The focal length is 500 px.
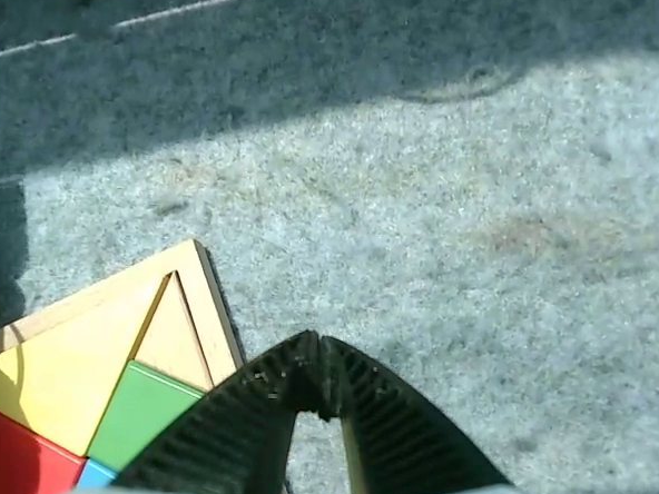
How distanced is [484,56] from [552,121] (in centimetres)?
3.7

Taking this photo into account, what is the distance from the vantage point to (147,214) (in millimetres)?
209

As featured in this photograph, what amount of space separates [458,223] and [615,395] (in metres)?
0.07

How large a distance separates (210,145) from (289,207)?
0.05m

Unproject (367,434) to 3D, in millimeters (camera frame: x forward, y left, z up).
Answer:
(94, -7, -35)

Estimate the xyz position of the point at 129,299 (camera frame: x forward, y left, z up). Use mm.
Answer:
(190, 74, -20)

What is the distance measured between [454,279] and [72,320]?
142mm

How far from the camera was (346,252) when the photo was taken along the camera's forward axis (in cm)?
18.5

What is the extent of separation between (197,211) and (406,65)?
0.10 metres

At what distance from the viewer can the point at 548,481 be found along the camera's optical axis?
5.98 inches

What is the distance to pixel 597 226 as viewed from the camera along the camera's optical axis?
6.55 inches

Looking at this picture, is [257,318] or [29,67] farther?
[29,67]

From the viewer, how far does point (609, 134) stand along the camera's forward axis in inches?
6.80

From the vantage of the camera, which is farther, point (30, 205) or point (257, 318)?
point (30, 205)

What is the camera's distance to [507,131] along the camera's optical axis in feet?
0.59

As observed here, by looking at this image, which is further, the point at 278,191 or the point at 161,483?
the point at 278,191

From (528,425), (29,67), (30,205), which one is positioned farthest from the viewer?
(29,67)

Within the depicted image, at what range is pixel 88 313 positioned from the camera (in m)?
0.19

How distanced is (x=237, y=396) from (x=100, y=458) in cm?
10.7

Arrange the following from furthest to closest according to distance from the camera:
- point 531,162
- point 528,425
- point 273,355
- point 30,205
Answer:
point 30,205 → point 531,162 → point 528,425 → point 273,355

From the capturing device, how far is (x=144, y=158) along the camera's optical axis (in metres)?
0.22

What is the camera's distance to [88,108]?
0.23m

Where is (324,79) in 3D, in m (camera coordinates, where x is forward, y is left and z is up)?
(0.206, 0.002, 0.068)
